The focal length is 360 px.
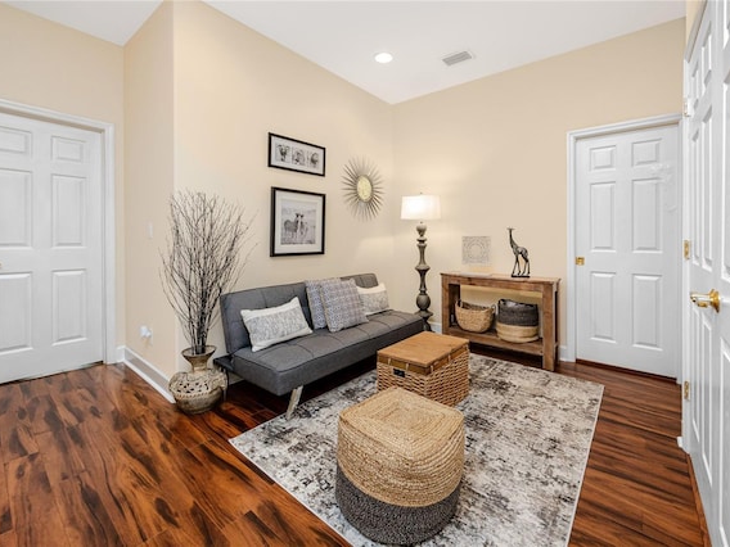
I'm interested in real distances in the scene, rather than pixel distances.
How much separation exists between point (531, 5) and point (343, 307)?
105 inches

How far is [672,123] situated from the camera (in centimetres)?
292

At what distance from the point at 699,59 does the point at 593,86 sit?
6.17 feet

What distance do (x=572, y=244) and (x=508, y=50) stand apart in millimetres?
1830

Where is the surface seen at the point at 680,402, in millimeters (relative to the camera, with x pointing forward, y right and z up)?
(2527, 2157, -884)

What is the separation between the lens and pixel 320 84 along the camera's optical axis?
11.6 feet

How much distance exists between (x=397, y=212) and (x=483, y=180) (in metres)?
1.13

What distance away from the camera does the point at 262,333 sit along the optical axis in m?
2.50

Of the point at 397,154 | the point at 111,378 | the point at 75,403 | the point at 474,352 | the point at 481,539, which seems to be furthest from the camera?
the point at 397,154

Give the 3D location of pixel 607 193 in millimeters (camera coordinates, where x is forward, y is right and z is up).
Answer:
(3220, 2117, 703)

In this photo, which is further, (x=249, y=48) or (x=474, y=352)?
(x=474, y=352)

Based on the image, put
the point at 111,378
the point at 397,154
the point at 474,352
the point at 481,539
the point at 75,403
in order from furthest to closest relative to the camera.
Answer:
the point at 397,154 → the point at 474,352 → the point at 111,378 → the point at 75,403 → the point at 481,539

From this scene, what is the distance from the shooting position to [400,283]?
4552mm

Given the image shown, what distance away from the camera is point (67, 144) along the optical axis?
2960 millimetres

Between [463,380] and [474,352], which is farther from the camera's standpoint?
[474,352]

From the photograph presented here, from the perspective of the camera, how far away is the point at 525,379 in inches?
115

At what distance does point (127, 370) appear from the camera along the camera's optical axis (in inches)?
121

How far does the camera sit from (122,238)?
3.20 meters

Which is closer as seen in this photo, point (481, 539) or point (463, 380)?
point (481, 539)

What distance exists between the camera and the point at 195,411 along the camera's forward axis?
7.58ft

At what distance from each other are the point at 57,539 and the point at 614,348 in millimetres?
3863

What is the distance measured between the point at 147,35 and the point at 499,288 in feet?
11.9

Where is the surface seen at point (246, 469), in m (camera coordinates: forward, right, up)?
(1.77, -0.59, -0.96)
